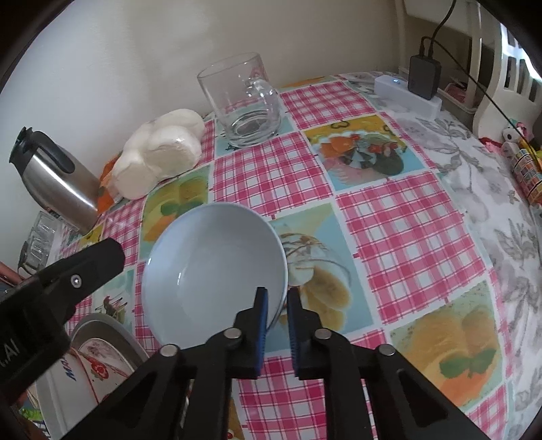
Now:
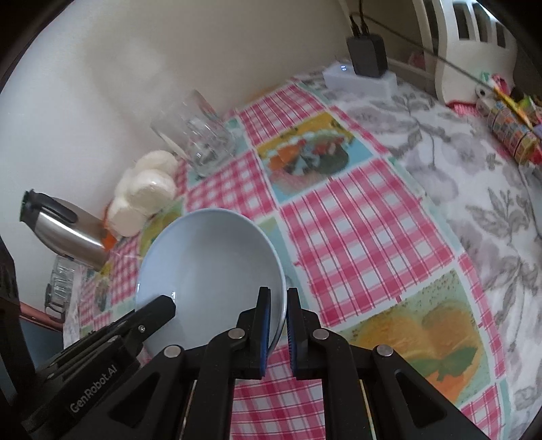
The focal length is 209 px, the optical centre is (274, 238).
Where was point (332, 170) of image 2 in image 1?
[388, 171]
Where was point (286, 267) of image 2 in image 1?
[343, 257]
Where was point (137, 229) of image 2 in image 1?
[143, 192]
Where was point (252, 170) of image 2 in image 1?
[301, 152]
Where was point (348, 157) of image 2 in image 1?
[403, 163]
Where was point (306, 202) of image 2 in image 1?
[365, 195]
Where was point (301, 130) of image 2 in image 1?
[354, 126]
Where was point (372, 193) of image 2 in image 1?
[425, 201]
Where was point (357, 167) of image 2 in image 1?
[412, 174]
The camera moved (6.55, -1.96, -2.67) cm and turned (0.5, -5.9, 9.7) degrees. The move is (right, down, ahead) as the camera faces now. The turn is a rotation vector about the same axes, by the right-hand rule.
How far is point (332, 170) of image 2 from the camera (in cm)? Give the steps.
Match in image 1: (388, 171)
Lens distortion: too large to triangulate
Depth by eye ~ 20.2 cm
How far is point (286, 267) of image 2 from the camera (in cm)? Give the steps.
Match in image 1: (343, 257)
Lens distortion: small
With the camera's turn undone = (343, 257) rotated by (-0.5, 5.9, -9.7) degrees = (370, 245)
Disparity in x = 370 - 286 = 84 px
Pixels from centre = 370 - 274 = 96 px
Depth = (focal length * move right - pixels from centre * move ahead) / disparity = (209 * 6.55 - 96 * (-2.67)) / 84 = (1368.95 - (-256.32)) / 84 = 1625.27 / 84 = 19.3 cm
